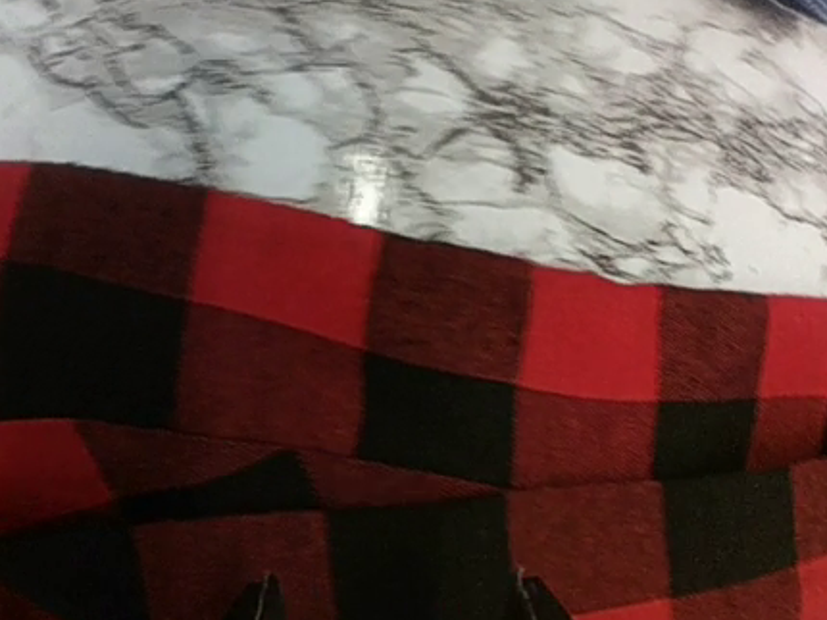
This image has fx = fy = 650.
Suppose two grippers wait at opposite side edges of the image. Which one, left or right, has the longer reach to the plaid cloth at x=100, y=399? right
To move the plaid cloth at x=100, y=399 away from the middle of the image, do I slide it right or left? left
